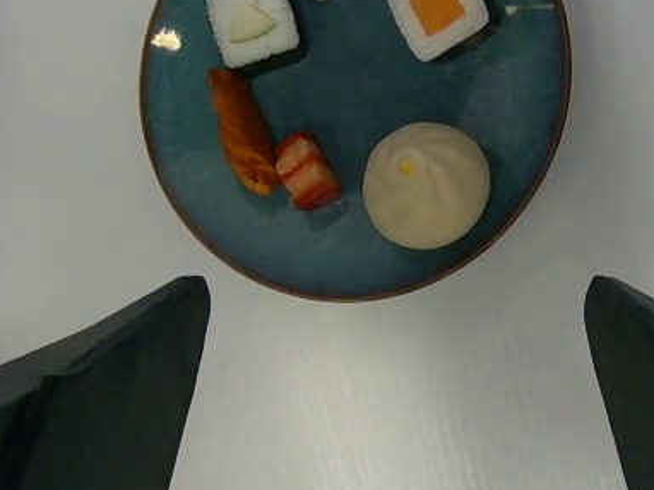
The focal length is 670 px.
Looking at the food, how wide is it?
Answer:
Around 5.7 centimeters.
